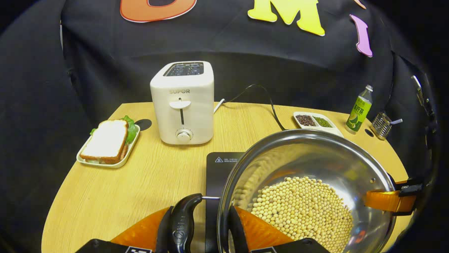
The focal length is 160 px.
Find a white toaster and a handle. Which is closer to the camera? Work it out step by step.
White toaster: at (181, 85), depth: about 24.9 cm
Handle: at (181, 217), depth: about 11.6 cm
Compare the depths: 11.6 < 24.9
Closer: handle
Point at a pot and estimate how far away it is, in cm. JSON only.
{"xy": [298, 152], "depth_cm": 19.5}
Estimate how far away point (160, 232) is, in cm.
9.4
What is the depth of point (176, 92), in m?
0.255
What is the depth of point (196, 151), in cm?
33.5
